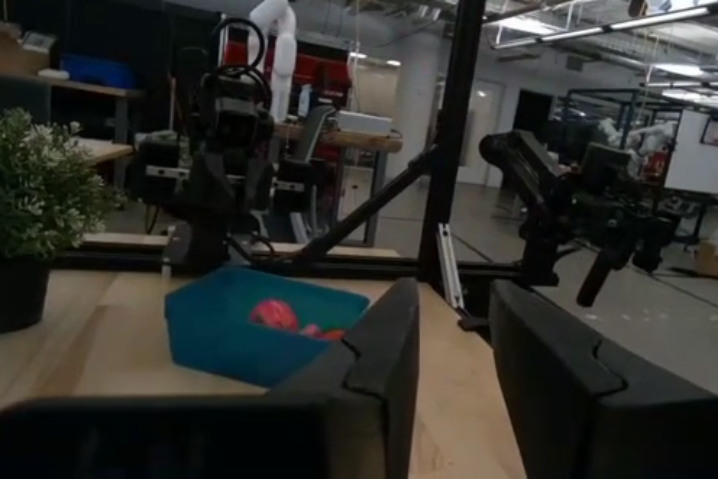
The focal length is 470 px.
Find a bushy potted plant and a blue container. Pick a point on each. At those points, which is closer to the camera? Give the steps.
Bushy potted plant: at (29, 198), depth ≈ 43.1 cm
Blue container: at (91, 71), depth ≈ 420.6 cm
Comparison: 43.1 < 420.6
Answer: bushy potted plant
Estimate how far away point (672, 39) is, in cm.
497.3
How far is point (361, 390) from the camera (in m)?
0.06
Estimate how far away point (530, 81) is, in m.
5.16
